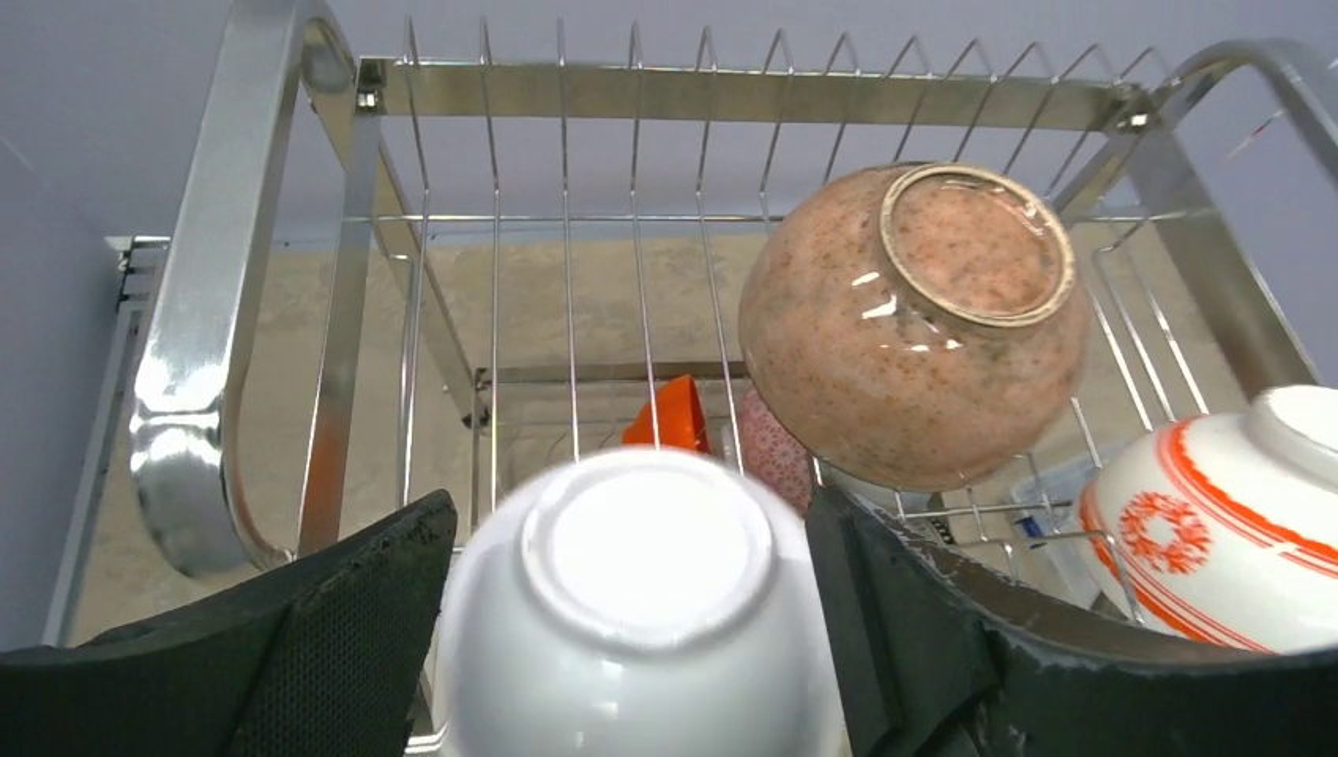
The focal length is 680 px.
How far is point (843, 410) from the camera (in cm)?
21.4
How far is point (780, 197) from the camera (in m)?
0.73
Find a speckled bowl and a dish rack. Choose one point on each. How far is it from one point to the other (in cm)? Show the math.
Speckled bowl: at (917, 314), depth ≈ 20.5 cm
Dish rack: at (1113, 117), depth ≈ 33.5 cm
Offset across the image ≈ 18.3 cm
Depth offset = 33.5 − 20.5 = 13.0 cm
Straight-line distance = √(offset across the image² + depth offset²) = √(18.3² + 13.0²) = 22.4 cm
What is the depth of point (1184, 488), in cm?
19.6
